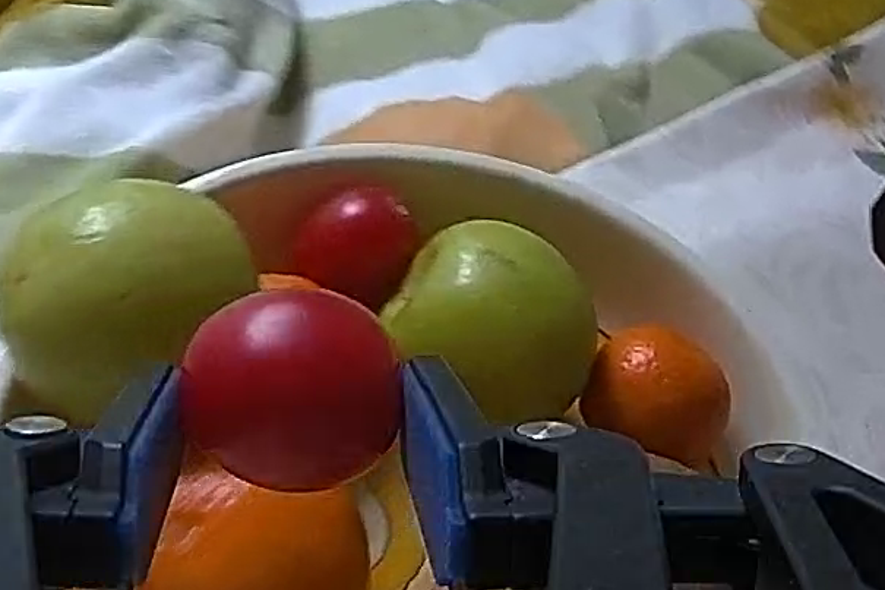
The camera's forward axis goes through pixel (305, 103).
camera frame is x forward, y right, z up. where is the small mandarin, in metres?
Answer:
(0.229, 0.080, -0.055)
